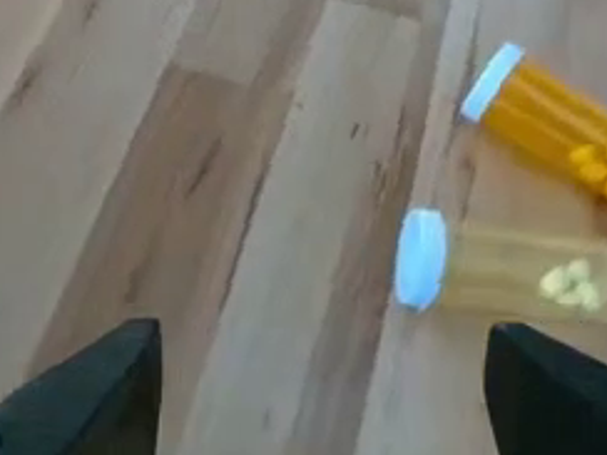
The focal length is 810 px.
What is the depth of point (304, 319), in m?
0.223
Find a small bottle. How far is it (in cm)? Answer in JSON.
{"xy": [468, 267], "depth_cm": 23.2}
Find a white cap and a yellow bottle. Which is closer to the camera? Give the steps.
White cap: at (424, 234), depth ≈ 21.5 cm
Yellow bottle: at (528, 110), depth ≈ 24.9 cm
Comparison: 21.5 < 24.9
Answer: white cap
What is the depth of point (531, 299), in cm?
23.1
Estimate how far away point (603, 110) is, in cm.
25.2
